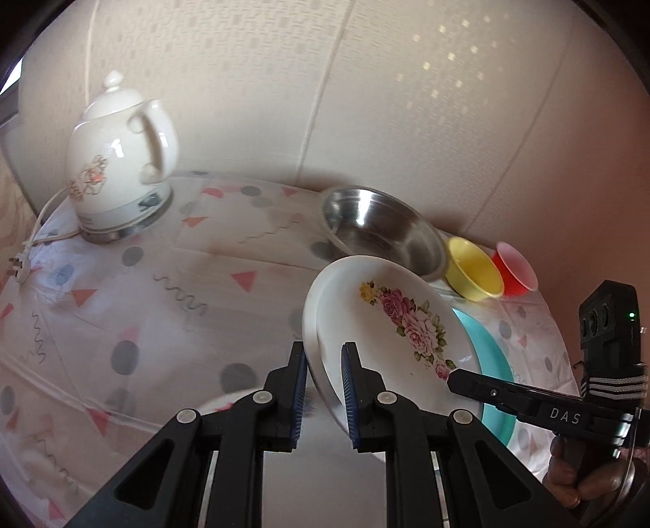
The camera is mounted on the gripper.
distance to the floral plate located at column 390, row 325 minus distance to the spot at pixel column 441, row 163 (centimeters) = -19.3
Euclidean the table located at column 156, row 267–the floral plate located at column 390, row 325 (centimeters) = 23.1
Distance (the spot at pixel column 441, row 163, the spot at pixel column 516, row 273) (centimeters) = 26.2
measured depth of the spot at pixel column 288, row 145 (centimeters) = 33.3
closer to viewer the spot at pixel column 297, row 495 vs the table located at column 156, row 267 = spot at pixel column 297, row 495
